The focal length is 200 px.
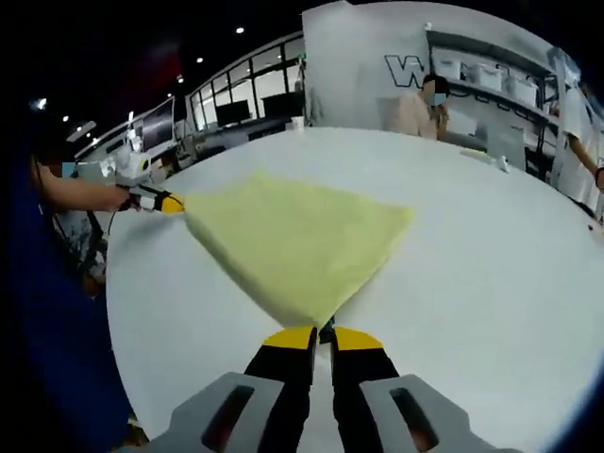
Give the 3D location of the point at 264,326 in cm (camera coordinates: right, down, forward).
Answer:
(-4.4, 8.0, 16.6)

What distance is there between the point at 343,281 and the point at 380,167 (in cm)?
36.4

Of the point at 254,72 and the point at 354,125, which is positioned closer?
the point at 354,125

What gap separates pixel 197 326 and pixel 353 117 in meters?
2.735

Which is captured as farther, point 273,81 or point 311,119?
point 273,81

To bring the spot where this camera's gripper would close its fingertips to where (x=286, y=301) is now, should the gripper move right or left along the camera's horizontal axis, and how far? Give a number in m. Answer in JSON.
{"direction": "left", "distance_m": 0.037}

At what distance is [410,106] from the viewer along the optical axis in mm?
1049

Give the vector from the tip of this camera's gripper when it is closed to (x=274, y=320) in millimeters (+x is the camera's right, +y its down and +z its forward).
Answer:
(-47, 20, 42)

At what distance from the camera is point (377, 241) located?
0.234m

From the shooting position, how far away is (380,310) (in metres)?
0.168

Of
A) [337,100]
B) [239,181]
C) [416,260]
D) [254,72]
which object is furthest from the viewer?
[254,72]

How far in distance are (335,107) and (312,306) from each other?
9.021ft

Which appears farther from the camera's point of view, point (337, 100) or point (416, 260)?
point (337, 100)

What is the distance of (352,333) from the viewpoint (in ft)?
0.318

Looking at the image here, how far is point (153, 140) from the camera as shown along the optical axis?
686 mm

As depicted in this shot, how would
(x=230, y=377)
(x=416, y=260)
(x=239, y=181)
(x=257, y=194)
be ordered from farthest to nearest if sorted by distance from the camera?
(x=239, y=181), (x=257, y=194), (x=416, y=260), (x=230, y=377)

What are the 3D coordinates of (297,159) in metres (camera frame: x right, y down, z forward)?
(-0.046, -0.222, 0.544)

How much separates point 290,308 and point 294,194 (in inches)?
8.13

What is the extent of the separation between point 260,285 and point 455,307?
0.659 feet

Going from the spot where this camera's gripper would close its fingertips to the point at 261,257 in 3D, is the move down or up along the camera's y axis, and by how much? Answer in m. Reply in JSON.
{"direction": "up", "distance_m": 0.033}

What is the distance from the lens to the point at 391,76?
1760 mm

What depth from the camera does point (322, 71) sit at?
6.548 ft

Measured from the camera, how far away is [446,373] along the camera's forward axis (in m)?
0.108

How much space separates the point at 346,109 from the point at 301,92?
65.2cm

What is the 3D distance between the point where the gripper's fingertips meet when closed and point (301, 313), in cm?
4.6

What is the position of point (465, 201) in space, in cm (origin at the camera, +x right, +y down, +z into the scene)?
(29.6, -7.1, 30.6)

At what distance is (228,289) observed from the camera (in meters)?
0.203
